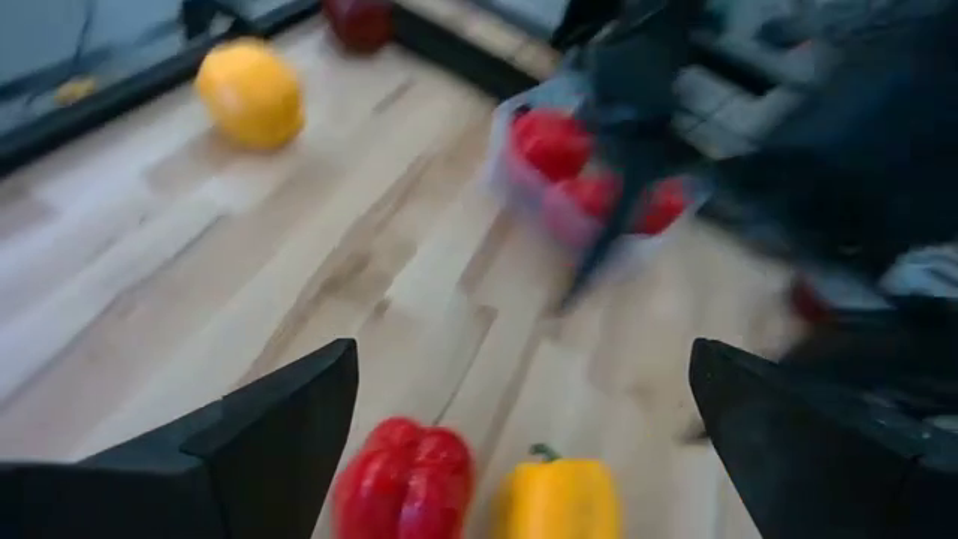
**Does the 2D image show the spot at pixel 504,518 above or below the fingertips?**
below

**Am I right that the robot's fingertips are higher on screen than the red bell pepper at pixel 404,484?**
yes

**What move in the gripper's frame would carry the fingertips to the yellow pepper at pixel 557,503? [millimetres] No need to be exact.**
right 31 millimetres, then down 157 millimetres, then forward 113 millimetres

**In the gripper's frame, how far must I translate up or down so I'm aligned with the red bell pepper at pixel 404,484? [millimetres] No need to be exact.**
down 130 millimetres

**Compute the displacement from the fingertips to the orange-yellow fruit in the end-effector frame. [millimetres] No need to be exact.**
left 205 millimetres, then up 67 millimetres, then forward 328 millimetres

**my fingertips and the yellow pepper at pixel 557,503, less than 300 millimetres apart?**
yes

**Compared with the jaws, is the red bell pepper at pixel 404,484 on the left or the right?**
left

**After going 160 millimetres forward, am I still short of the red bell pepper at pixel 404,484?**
no

